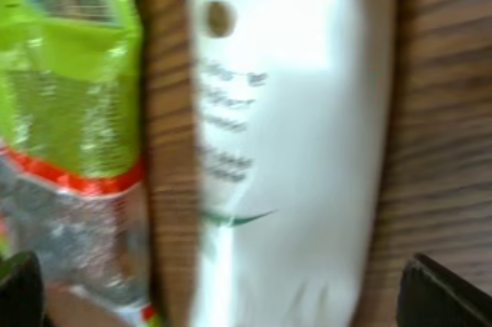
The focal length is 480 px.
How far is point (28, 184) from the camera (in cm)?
20.9
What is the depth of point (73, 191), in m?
0.196
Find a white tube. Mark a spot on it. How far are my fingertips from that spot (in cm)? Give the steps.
Where the fingertips would meet: at (216, 279), depth ≈ 9.5 cm
White tube: at (289, 105), depth ≈ 11.2 cm
Ahead = object depth − fingertip depth = 11.2 − 9.5 = 1.7 cm
Right of the fingertips ≈ 1.7 cm
Down from the fingertips ≈ -3.4 cm
Distance = √(ahead² + right² + down²) = √(1.7² + 1.7² + (-3.4)²) = 4.2 cm
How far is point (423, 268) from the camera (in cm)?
8.4
